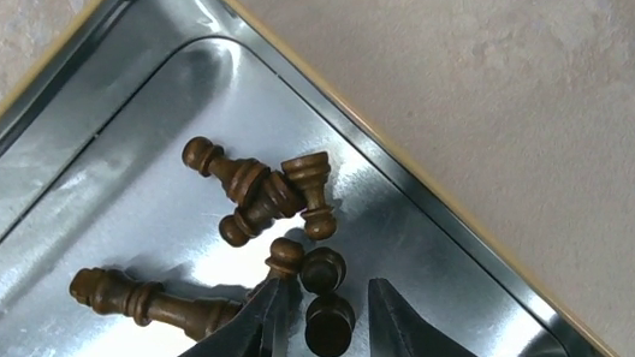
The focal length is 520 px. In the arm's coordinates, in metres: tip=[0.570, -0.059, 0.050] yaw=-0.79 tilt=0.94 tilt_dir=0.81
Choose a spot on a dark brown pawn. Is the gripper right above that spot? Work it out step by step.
Dark brown pawn: at (239, 173)
Where the gripper would land: (329, 286)
Gap right in the picture ≈ -0.028 m
Gap up in the picture ≈ 0.035 m
Picture right, in the arm's axes = (cos(yaw), sin(yaw)) = (cos(-0.79), sin(-0.79)) = (0.704, -0.710)
Picture up, in the arm's axes = (-sin(yaw), cos(yaw)) = (0.710, 0.704)
Move = gap right × picture right + gap up × picture up = -0.028 × (0.704, -0.710) + 0.035 × (0.710, 0.704) = (0.005, 0.045) m
Target = tip + move = (0.570, -0.059) + (0.005, 0.045) = (0.575, -0.014) m
Distance to move = √(0.005² + 0.045²) = 0.045 m
Lined up (within 0.02 m)? 0.045 ≥ 0.02, so no
